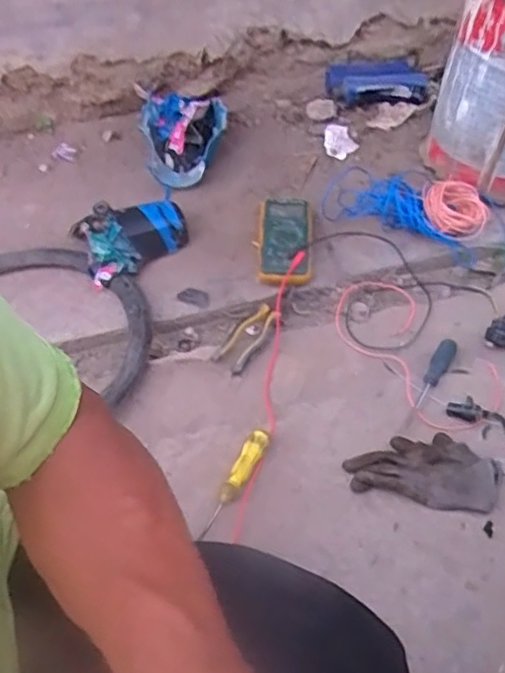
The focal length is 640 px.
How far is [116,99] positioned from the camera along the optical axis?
4.750 ft

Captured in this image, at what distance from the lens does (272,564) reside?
59.8 cm

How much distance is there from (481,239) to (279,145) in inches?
19.57

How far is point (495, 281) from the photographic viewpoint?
117.6 centimetres

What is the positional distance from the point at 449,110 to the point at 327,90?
0.394m

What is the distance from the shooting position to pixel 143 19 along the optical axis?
143.8 cm

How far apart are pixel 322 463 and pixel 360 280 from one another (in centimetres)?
40.6

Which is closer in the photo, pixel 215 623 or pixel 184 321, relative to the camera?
pixel 215 623

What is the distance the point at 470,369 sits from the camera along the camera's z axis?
1007 mm

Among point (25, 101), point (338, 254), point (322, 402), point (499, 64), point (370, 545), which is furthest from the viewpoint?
point (25, 101)

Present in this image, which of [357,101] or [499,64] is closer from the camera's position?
[499,64]

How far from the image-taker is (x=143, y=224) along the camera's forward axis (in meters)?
1.194

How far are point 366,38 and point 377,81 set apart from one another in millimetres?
216

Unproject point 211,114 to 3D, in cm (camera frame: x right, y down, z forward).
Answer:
(-8.7, -46.9, 137.9)

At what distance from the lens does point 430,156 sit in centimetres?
134.1

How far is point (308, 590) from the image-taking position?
0.582 metres

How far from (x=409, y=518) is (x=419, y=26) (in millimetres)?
1265

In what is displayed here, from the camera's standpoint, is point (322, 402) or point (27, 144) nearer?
point (322, 402)

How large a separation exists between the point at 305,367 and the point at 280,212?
32.5cm

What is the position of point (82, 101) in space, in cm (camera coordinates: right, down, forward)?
(-37.8, -52.1, 144.8)

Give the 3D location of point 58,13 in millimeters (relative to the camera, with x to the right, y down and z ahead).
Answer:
(-423, -704, 1429)

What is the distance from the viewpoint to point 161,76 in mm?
1464

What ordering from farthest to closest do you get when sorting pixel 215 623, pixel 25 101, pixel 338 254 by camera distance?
1. pixel 25 101
2. pixel 338 254
3. pixel 215 623
